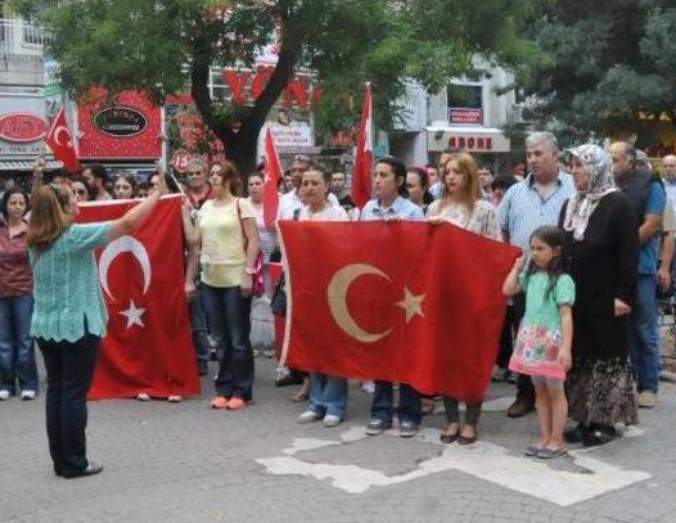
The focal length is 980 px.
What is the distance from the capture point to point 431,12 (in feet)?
48.6

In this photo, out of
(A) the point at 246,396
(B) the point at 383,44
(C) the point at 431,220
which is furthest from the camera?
(B) the point at 383,44

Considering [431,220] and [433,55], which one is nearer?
[431,220]

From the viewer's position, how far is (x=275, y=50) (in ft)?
50.8

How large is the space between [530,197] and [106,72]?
868cm

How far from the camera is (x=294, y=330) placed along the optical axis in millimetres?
7127

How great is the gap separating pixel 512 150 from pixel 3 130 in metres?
16.2

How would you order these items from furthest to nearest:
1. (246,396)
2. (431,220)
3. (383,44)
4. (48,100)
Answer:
(48,100) → (383,44) → (246,396) → (431,220)

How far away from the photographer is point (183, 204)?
302 inches

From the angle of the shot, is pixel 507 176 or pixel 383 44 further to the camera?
pixel 383 44

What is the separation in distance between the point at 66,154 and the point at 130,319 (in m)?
3.34

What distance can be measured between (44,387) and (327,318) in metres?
2.85

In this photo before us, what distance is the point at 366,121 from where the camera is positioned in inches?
298

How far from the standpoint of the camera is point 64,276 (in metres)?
5.60

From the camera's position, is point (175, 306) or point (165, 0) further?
point (165, 0)

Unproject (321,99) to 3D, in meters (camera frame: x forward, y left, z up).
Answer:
(13.97, 0.23, 2.32)

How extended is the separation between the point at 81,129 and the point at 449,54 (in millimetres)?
13384

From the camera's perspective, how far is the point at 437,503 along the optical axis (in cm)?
511

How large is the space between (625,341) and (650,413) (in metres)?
1.15

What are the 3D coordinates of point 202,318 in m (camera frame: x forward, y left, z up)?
(8.99, 1.25, -0.52)

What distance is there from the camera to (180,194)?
769 centimetres

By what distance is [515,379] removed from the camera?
7937 millimetres

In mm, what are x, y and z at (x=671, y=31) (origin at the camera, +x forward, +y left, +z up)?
(21212, -7216, 4979)
